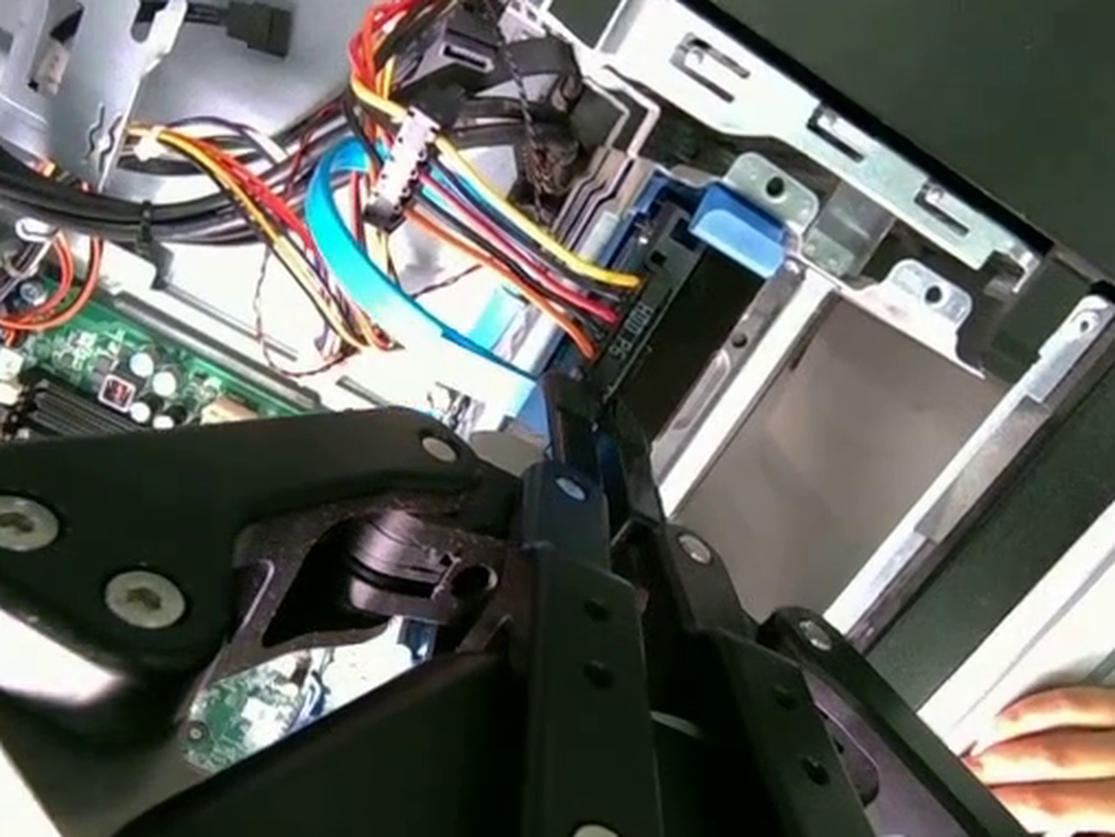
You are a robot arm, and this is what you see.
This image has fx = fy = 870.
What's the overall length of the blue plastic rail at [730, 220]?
Approximately 1.8 centimeters.
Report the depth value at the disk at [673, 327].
Approximately 16.3 centimeters.
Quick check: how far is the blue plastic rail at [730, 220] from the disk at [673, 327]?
Approximately 2.3 centimeters.
